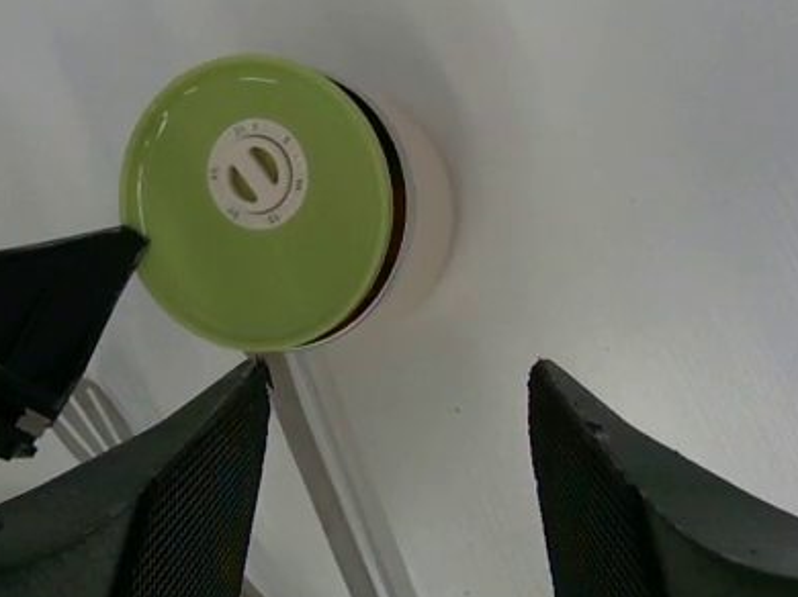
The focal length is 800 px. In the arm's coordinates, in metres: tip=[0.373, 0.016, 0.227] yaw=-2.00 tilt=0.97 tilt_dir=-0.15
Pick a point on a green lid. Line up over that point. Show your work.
Green lid: at (256, 178)
Where the gripper would land: (581, 330)
Error right in the picture ≈ -0.112 m
Error up in the picture ≈ 0.059 m
Picture right, in the arm's axes = (cos(yaw), sin(yaw)) = (cos(-2.00), sin(-2.00)) = (-0.416, -0.909)
Picture up, in the arm's axes = (-sin(yaw), cos(yaw)) = (0.909, -0.416)
Move = error right · picture right + error up · picture up = -0.112 · (-0.416, -0.909) + 0.059 · (0.909, -0.416) = (0.100, 0.077) m
Goal = tip + move = (0.373, 0.016) + (0.100, 0.077) = (0.473, 0.093) m
Distance to move = √(0.100² + 0.077²) = 0.126 m
Lined up to begin with (within 0.02 m)? 0.126 ≥ 0.02, so no
